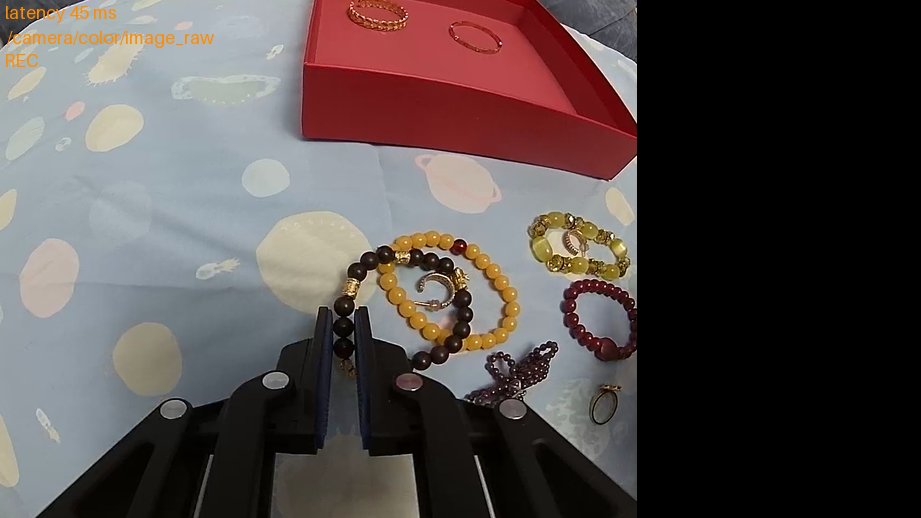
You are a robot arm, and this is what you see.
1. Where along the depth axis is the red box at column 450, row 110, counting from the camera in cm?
14.9 cm
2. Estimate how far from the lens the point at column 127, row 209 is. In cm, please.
15.6 cm
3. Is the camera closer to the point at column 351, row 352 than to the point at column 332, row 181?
Yes
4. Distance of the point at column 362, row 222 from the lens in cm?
15.8 cm
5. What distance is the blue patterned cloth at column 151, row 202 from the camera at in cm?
15.8 cm
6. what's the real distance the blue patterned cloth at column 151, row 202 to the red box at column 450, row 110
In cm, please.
16.2 cm
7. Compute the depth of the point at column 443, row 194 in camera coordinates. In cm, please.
16.7 cm
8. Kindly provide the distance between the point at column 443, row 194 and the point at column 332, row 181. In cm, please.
6.0 cm
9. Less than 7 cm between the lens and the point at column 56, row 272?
No
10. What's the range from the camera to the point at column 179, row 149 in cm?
17.2 cm
